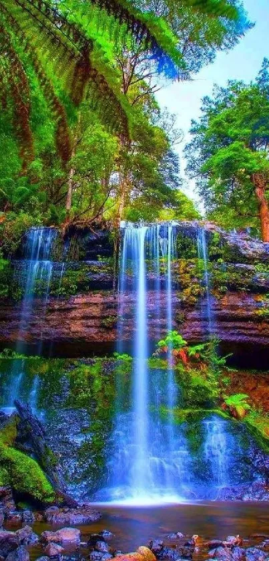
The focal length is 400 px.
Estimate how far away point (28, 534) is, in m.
3.960
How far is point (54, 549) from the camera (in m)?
3.611
